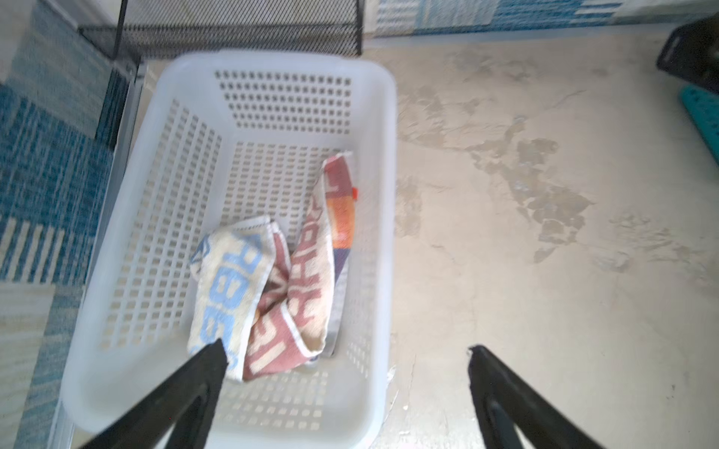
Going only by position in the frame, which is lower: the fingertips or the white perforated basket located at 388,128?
The fingertips

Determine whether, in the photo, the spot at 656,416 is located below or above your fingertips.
Below

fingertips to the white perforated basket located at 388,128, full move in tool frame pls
Right by 0.048 m, up by 0.048 m and forward by 0.206 m

